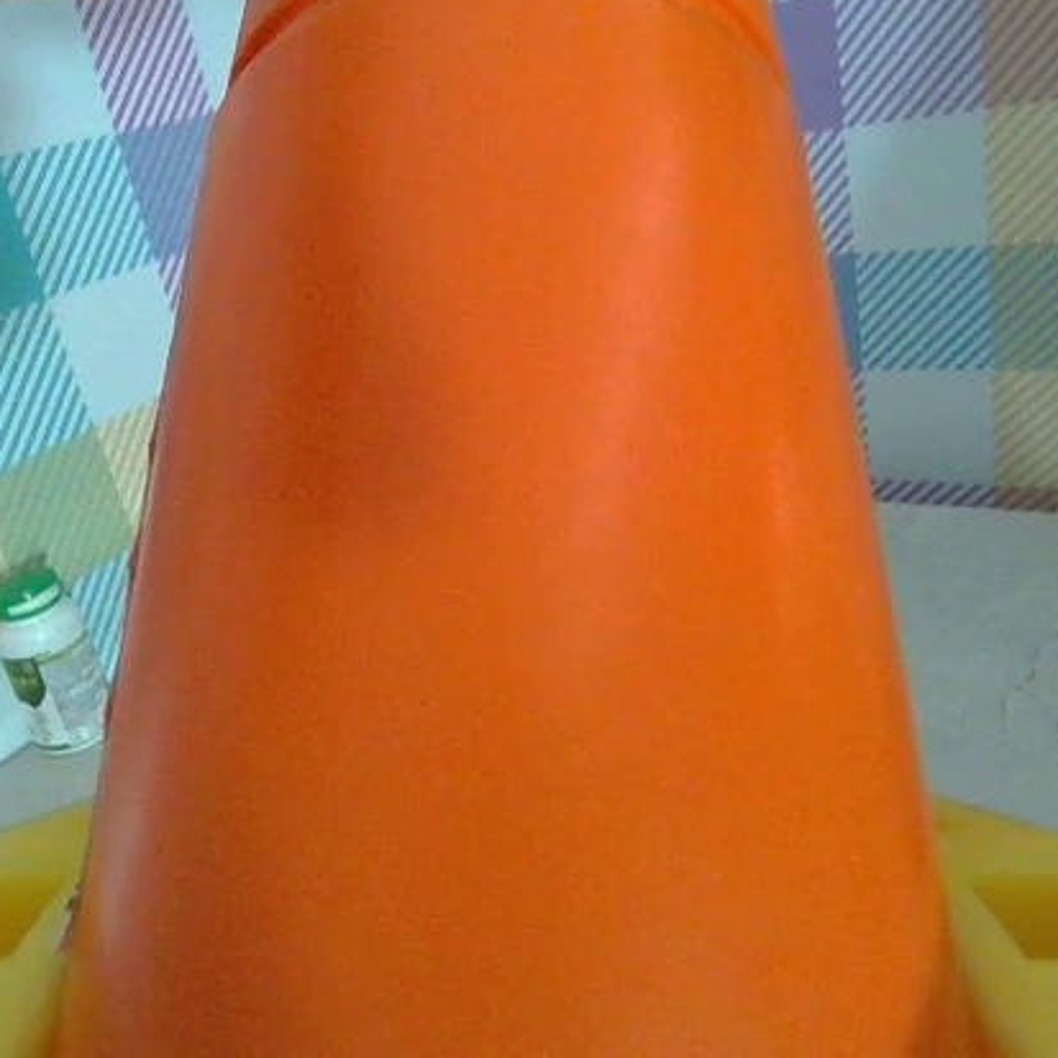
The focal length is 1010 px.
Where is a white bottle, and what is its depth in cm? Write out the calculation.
Pixel: (42, 636)
Edges: (14, 569), (83, 745)
Size in pixels = sqrt((83 - 14)^2 + (745 - 569)^2) = 189 px
Physical size ≈ 11.4 cm
Distance from the camera = focal length * physical size / size in pixels = 1010 * 11.4 / 189 = 60.9 cm
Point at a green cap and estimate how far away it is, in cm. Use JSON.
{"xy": [29, 585], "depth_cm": 59.2}
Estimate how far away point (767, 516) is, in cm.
5.5
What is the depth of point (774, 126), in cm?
7.0
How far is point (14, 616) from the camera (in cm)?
57.8
